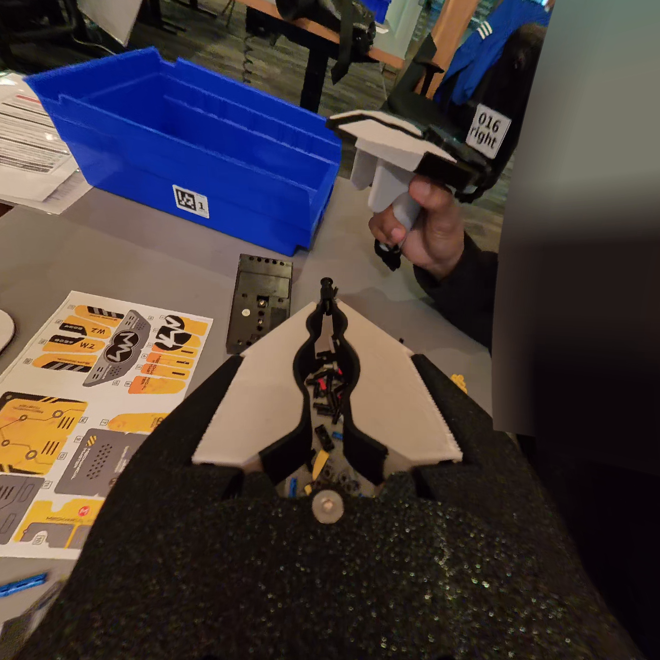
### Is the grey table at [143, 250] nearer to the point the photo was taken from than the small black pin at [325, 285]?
No.

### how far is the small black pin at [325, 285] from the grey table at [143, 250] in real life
Approximately 27.0 cm.

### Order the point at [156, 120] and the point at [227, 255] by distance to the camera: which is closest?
The point at [227, 255].

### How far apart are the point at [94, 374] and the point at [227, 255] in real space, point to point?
Approximately 18.5 cm.

